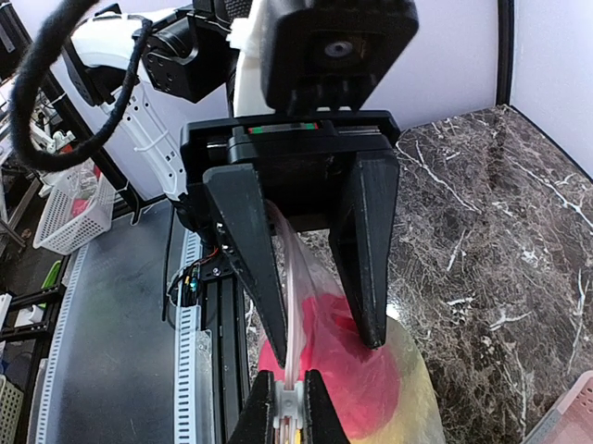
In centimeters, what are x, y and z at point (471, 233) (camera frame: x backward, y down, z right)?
(-45.5, 1.7, 29.6)

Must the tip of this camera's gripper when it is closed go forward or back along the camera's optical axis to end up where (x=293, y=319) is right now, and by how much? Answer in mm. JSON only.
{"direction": "forward", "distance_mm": 21}

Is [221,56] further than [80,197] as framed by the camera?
No

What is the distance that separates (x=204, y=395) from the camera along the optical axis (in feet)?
1.340

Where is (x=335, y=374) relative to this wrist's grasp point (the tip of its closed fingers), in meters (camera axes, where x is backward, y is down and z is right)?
(-0.026, 0.010, 0.019)

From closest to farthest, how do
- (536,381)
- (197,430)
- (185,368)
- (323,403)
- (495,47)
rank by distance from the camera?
(323,403) → (536,381) → (197,430) → (185,368) → (495,47)

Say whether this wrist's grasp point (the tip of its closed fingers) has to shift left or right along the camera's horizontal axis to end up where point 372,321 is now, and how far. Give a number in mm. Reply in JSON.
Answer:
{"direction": "right", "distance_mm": 33}

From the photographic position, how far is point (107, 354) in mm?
501

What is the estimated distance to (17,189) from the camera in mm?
2743

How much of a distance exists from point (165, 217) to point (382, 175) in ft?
2.198

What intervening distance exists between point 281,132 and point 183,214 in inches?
16.05

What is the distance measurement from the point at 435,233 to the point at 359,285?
396 mm

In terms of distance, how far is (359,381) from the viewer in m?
0.122

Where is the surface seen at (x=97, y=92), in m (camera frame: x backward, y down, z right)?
(-0.351, -0.176, -0.256)

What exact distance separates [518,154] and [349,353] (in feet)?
2.068

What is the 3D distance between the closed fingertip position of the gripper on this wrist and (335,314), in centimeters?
4.8

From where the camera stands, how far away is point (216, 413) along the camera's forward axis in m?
0.385

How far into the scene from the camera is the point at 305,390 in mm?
80

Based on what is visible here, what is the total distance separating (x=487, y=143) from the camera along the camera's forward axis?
0.567 m

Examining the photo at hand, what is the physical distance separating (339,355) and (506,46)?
2.674ft

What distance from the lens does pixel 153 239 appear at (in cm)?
67.7

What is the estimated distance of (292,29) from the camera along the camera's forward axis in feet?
0.228

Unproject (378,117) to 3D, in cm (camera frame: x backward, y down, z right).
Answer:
(-14.3, -5.1, 4.4)

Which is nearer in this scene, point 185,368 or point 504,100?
point 185,368

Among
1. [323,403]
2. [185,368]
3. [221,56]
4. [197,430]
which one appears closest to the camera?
[323,403]

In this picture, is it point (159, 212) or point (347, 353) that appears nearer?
point (347, 353)

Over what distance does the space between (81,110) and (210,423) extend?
2.197 ft
